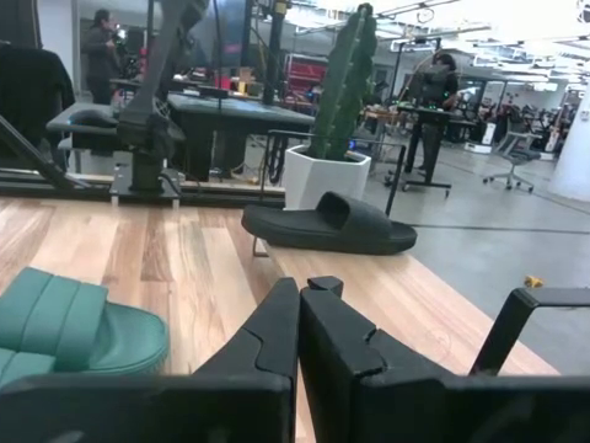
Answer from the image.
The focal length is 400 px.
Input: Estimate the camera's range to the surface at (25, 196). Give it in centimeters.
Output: 64.6 centimeters.
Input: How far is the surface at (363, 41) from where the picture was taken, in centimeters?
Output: 60.4 centimeters.
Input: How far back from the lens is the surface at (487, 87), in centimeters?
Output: 478.7 centimeters.
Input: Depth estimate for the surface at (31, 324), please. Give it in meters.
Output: 0.268 meters.
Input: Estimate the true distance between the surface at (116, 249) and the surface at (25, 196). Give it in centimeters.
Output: 26.3 centimeters.
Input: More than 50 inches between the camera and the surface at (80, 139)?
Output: Nope.
